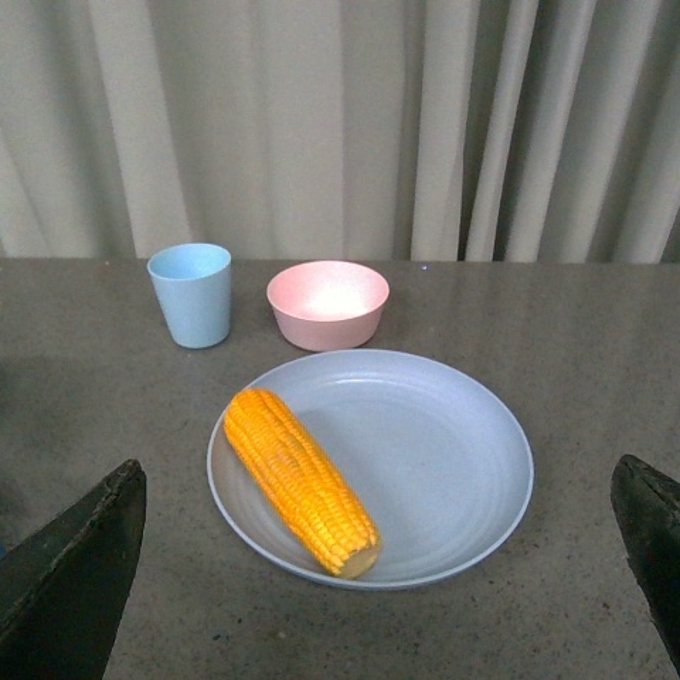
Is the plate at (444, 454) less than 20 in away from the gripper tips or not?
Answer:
Yes
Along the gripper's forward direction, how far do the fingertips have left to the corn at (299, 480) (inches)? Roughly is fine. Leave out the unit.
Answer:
7
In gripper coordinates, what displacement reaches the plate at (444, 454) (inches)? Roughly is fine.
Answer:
right 3, down 8 and forward 10
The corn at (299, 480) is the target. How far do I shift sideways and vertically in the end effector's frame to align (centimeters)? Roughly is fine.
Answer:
left 3 and down 17
